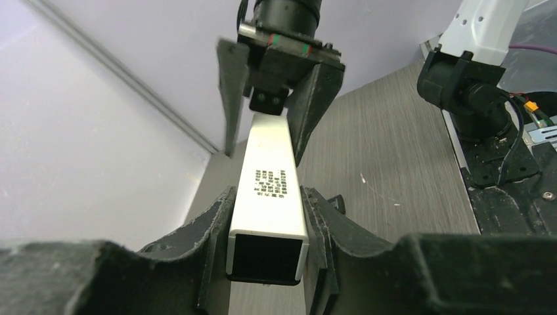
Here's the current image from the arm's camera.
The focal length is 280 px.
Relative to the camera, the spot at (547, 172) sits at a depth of 34cm.
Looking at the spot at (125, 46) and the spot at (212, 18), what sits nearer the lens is the spot at (212, 18).
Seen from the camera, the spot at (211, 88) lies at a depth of 84cm.
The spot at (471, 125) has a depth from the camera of 39cm.
